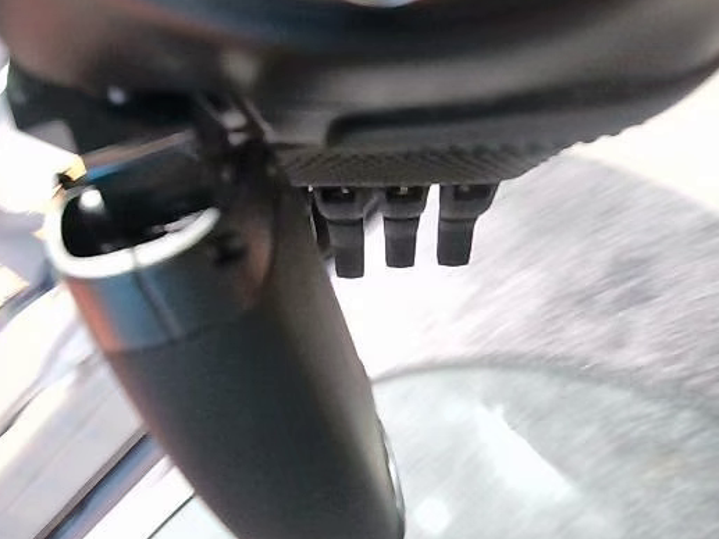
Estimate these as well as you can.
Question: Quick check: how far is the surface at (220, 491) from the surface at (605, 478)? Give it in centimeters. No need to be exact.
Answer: Approx. 9 centimeters

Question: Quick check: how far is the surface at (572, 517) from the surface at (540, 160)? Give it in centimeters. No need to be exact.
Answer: Approx. 9 centimeters

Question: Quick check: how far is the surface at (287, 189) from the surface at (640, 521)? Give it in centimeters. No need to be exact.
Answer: Approx. 11 centimeters

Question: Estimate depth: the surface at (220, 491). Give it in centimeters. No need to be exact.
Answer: Approx. 7 centimeters

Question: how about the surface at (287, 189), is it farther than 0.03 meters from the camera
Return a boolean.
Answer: True

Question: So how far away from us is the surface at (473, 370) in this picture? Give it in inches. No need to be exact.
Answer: Approx. 6 inches

